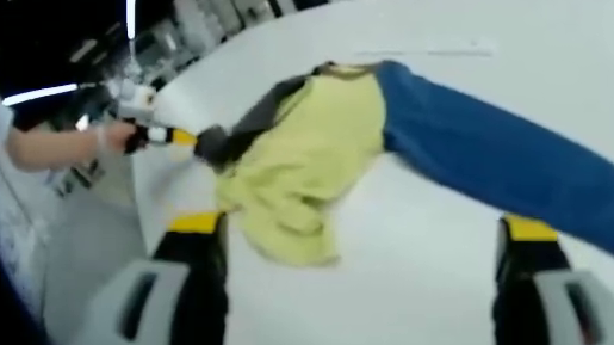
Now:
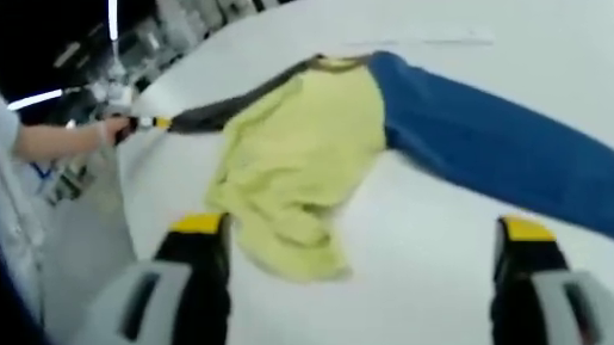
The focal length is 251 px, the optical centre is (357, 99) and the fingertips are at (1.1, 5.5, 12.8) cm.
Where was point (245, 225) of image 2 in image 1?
[249, 213]
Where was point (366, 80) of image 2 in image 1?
[372, 87]
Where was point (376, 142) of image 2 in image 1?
[374, 145]
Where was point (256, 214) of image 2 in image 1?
[260, 203]
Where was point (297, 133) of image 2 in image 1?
[304, 133]
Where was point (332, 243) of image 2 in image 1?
[326, 232]
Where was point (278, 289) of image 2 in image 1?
[274, 273]
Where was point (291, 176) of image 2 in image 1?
[295, 171]
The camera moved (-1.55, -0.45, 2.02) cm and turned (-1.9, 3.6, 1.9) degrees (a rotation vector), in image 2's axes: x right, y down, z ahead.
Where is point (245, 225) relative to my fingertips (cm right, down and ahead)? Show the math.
In image 1: (249, 213)
Lens distortion: too large to triangulate
Estimated depth ≈ 19.8 cm
Right of the camera ≈ -10.6 cm
Down from the camera ≈ 11.9 cm
From the fingertips = (right, down, depth) − fingertips = (-10.6, 11.9, 19.8) − (1.1, 5.5, 12.8) = (-11.7, 6.4, 7.0) cm
Would the fingertips close on that exact spot? no
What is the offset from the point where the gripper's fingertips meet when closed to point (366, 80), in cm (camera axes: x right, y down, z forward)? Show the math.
In image 1: (372, 87)
Lens distortion: small
Without the rotation = (372, 87) rotated by (1.9, -3.6, -1.9) degrees = (356, 78)
Disparity in x = 356 − 366 = -10 px
Pixels from centre = 356 − 357 = -1 px
Depth = (focal length × move right − pixels from centre × move ahead) ÷ disparity = (251 × (-1.55) − (-1) × 2.02) ÷ (-10) = (-389.05 − (-2.02)) ÷ (-10) = -387.03 ÷ (-10) = 38.7 cm
Right of the camera = (x − centre x) × depth ÷ focal length = (366 − 357) × 38.7 ÷ 251 = 1.4 cm
Down from the camera = (y − centre y) × depth ÷ focal length = (80 − 99) × 38.7 ÷ 251 = -2.9 cm
From the fingertips = (right, down, depth) − fingertips = (1.4, -2.9, 38.7) − (1.1, 5.5, 12.8) = (0.3, -8.4, 25.9) cm
Would the fingertips close on that exact spot? no
